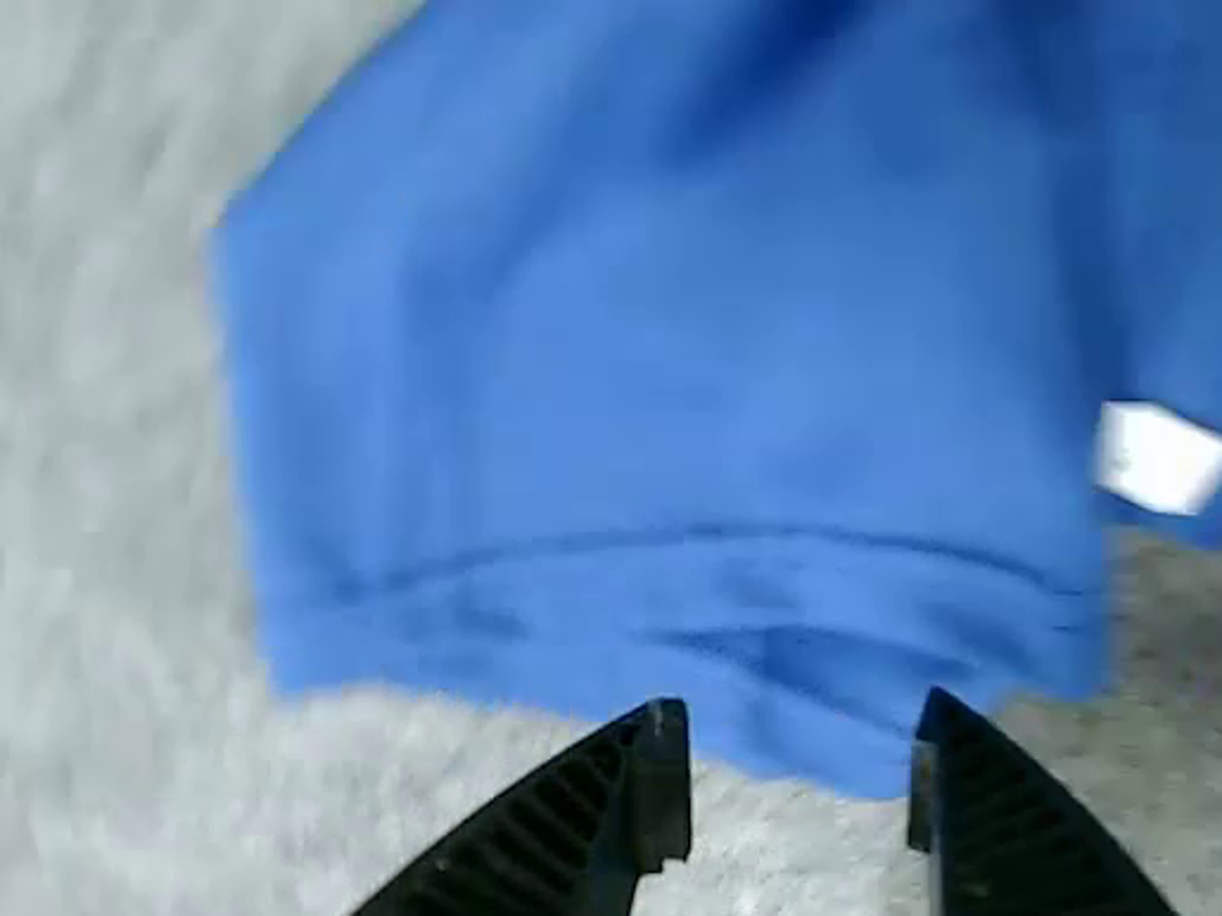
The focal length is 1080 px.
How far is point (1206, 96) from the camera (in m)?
0.17
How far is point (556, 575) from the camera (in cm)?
21.0
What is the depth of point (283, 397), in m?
0.20
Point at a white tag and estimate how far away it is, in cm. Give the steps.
Pixel: (1163, 456)
Endpoints: (1099, 432), (1217, 487)
Span in the image = √((1217 - 1099)² + (487 - 432)²) = 130 px
Actual span ≈ 2.5 cm
Distance = focal length · actual span / span in the image = 1080 · 2.5 / 130 = 20.8 cm
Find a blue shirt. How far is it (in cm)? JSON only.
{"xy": [691, 428], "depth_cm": 19.8}
